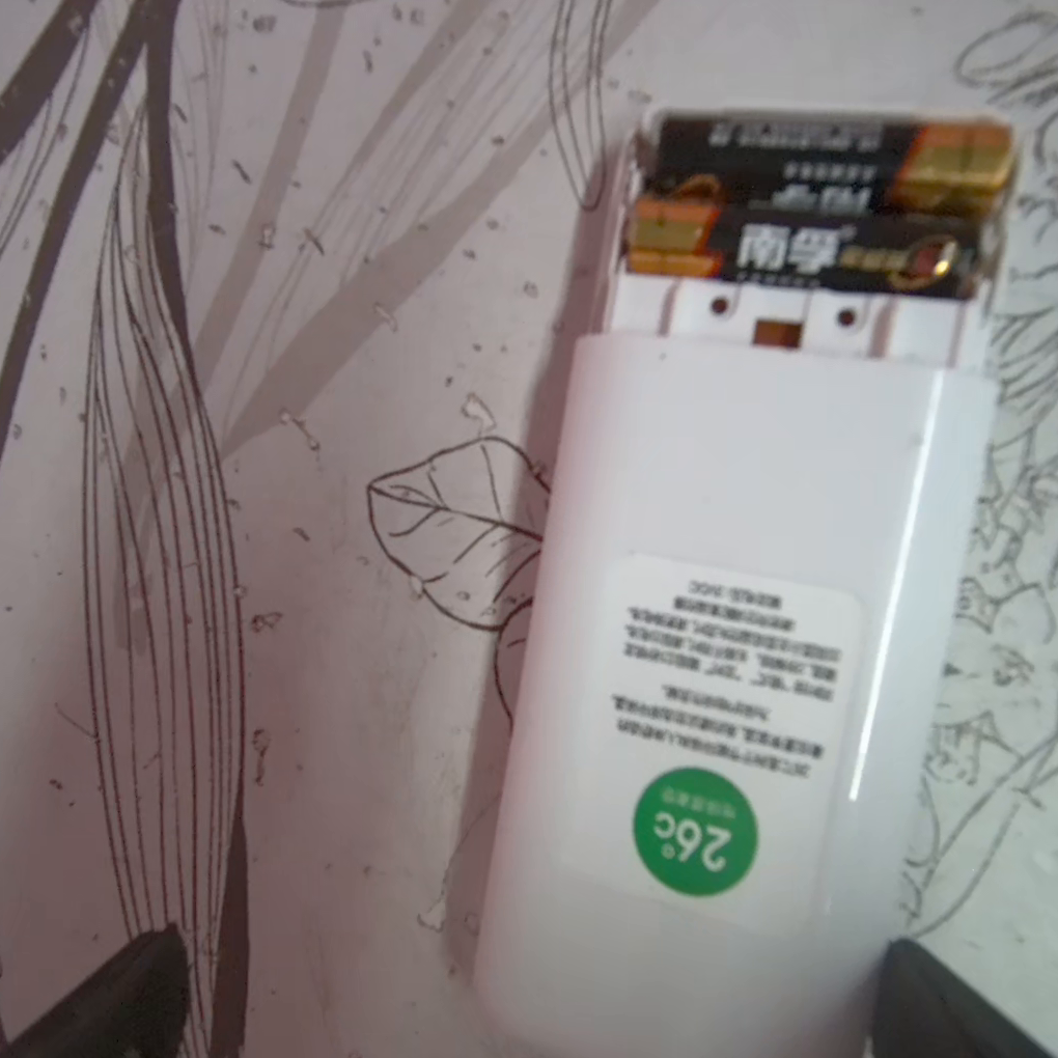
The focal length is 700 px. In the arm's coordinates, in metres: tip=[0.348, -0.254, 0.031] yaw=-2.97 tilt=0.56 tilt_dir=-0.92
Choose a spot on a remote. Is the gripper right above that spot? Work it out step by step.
Remote: pixel (730, 664)
Going straight down, the gripper lands at: (526, 966)
Offset right in the image: about 0.028 m
Offset up in the image: about 0.041 m
Image right, in the arm's axes = (cos(yaw), sin(yaw)) = (cos(-2.97), sin(-2.97)) = (-0.985, -0.171)
Image up, in the arm's axes = (-sin(yaw), cos(yaw)) = (0.171, -0.985)
Move = offset right * image right + offset up * image up = 0.028 * (-0.985, -0.171) + 0.041 * (0.171, -0.985) = (-0.021, -0.045) m
New position = tip + move = (0.348, -0.254) + (-0.021, -0.045) = (0.327, -0.299) m
Length of the move = sqrt((-0.021)^2 + (-0.045)^2) = 0.050 m
Lined up (within 0.02 m)? 0.050 >= 0.02, so no
